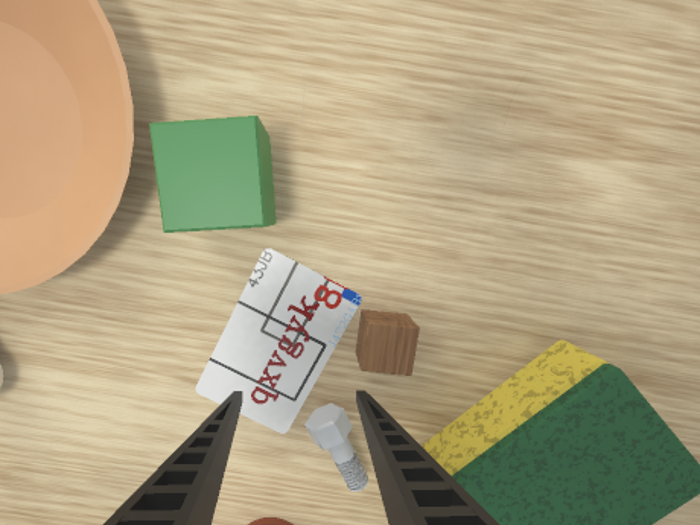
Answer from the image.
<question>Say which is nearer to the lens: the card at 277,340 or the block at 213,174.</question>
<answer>the block</answer>
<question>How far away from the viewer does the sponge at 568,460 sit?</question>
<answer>approximately 6.4 inches</answer>
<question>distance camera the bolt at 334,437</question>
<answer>approximately 6.6 inches</answer>
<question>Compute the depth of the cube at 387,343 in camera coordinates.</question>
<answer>approximately 6.3 inches</answer>
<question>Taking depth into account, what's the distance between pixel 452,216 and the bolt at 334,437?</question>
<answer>approximately 4.7 inches</answer>
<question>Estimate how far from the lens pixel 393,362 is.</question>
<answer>approximately 6.4 inches</answer>
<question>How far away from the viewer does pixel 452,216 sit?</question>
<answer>approximately 7.1 inches</answer>
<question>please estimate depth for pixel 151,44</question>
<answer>approximately 6.1 inches</answer>
